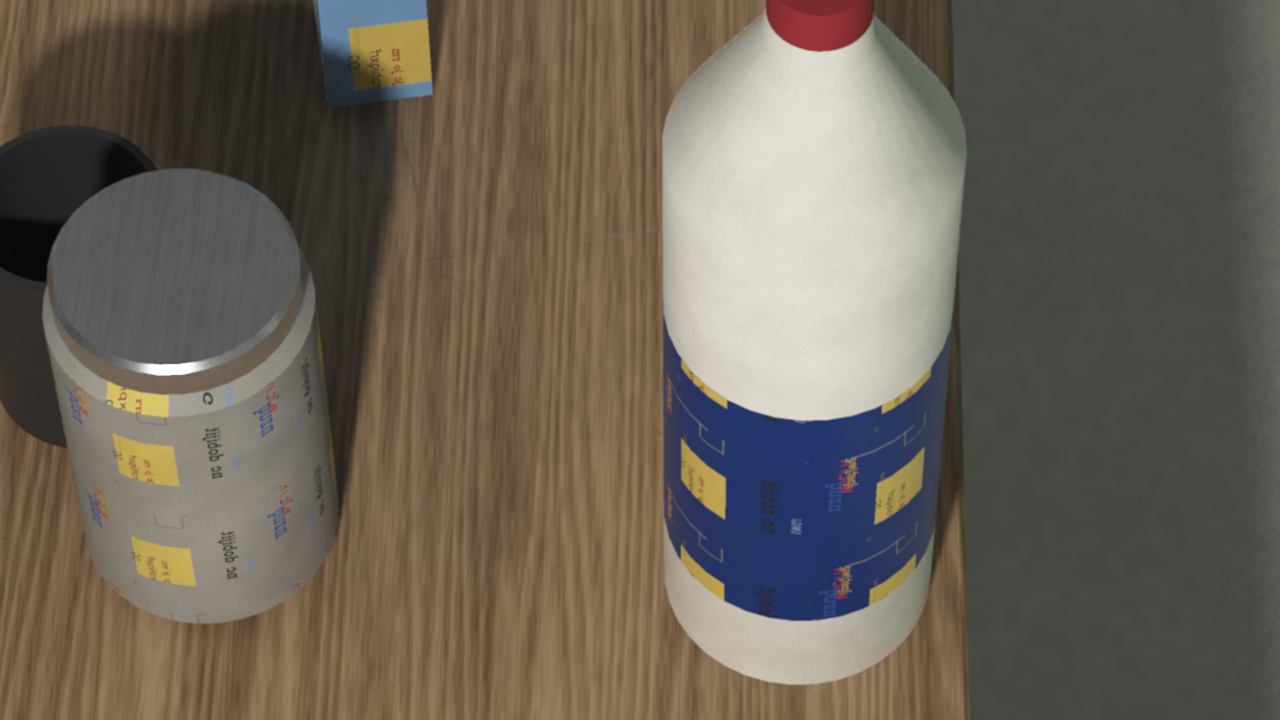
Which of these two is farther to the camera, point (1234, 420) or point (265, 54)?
point (1234, 420)

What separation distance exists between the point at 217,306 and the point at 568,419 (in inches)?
7.45

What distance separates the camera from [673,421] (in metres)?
1.429

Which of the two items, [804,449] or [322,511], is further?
[322,511]

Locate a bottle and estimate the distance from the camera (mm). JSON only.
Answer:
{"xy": [806, 340], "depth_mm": 1344}

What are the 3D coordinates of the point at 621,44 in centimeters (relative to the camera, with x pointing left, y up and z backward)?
(0.7, 11.3, -165.6)

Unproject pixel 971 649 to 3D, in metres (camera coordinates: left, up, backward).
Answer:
(-0.172, -0.150, -2.401)

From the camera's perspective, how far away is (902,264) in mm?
1325

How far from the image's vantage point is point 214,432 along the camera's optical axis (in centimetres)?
142.3

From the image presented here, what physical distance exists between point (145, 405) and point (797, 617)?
0.220 meters

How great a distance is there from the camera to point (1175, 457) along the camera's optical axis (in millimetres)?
2467

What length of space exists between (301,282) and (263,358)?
2.9cm

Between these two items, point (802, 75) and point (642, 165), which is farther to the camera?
point (642, 165)

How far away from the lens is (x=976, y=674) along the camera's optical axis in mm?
2392

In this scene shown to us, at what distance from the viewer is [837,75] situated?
1.287 m

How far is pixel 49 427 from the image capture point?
61.10 inches

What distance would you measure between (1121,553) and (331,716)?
0.997 meters

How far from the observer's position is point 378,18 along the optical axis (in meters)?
1.603
